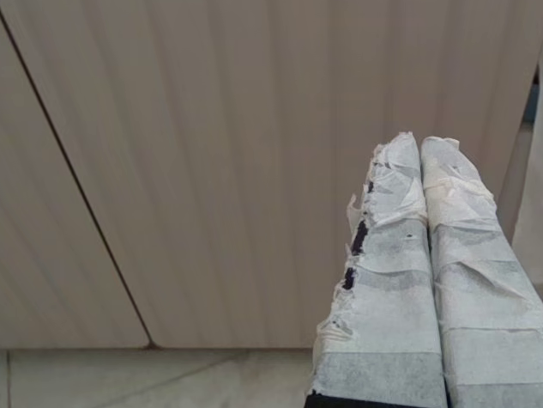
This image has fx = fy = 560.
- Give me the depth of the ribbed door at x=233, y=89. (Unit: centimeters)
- Looks like 47.2 cm.
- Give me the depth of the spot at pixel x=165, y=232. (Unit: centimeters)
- Looks like 61.7 cm.
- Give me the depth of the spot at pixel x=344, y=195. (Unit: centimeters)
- Looks like 54.3 cm.
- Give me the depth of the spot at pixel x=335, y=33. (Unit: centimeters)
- Looks like 42.2 cm.
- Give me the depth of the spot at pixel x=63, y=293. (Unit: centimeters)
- Looks like 72.2 cm.
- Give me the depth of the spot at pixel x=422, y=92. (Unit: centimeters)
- Looks like 44.7 cm.
